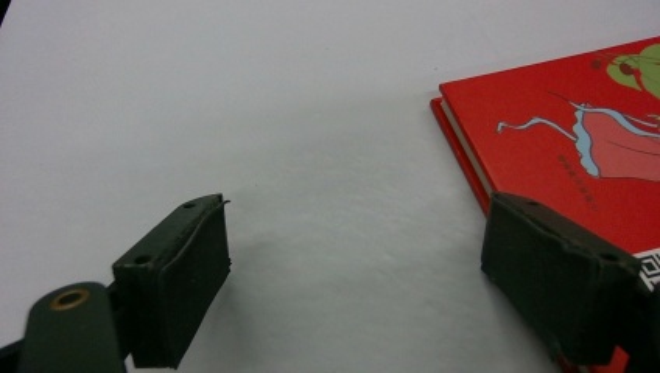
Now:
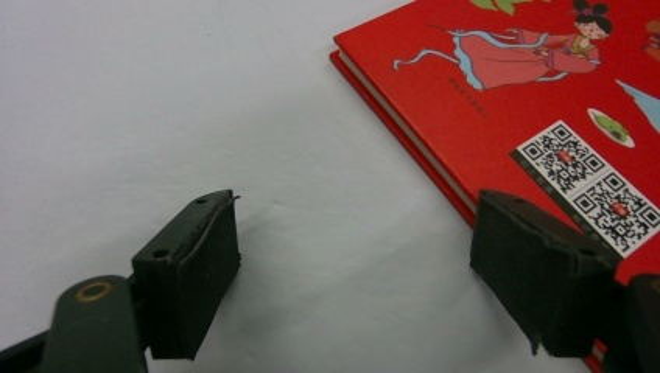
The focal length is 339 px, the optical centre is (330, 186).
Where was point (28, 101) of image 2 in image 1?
[270, 109]
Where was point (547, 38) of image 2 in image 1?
out of view
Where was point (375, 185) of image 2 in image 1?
hidden
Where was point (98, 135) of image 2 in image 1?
[332, 152]
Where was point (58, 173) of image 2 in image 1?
[295, 181]
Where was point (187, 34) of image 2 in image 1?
[415, 66]
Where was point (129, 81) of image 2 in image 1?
[361, 104]
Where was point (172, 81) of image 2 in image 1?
[401, 110]
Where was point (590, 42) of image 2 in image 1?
out of view
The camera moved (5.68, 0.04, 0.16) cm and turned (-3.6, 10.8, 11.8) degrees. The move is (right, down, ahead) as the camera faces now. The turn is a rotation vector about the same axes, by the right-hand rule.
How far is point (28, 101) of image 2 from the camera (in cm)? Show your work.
Match in image 1: (270, 109)
Lens distortion: small
Corrected for the turn = (270, 109) rotated by (3.6, -10.8, -11.8) degrees = (182, 103)
Disparity in x = 182 - 28 = 154 px
Pixels from centre = 182 - 330 = -148 px
Depth = (focal length * move right - pixels from centre * move ahead) / disparity = (339 * 5.68 - (-148) * 0.16) / 154 = (1925.52 - (-23.68)) / 154 = 1949.2 / 154 = 12.7 cm
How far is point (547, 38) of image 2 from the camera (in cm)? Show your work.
Match in image 1: out of view, so can't triangulate
Estimated depth ≈ 11.7 cm
